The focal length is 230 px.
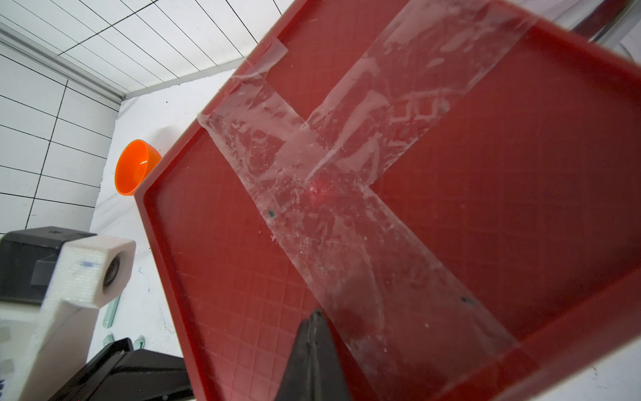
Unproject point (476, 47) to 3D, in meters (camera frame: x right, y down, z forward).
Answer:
(0.062, -0.057, 0.094)

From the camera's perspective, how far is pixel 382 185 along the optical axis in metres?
0.10

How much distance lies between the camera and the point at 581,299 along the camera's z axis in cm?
6.7

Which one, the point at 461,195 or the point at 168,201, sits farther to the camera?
the point at 168,201

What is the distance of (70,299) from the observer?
0.11 m

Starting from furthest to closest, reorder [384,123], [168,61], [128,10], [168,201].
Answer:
[168,61] → [128,10] → [168,201] → [384,123]

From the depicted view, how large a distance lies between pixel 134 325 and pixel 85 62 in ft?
1.96

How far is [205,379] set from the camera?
4.34 inches

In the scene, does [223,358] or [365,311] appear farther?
[223,358]

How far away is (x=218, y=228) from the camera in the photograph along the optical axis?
12.9 cm

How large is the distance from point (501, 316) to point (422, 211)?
1.53 inches

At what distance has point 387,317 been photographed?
0.282ft

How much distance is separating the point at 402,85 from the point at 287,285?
0.318 feet

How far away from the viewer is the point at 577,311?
2.61 inches

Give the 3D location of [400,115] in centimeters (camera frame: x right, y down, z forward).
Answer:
(3.5, -3.4, 10.1)

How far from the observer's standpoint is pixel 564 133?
0.257 feet

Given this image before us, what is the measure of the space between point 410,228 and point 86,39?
2.517 ft
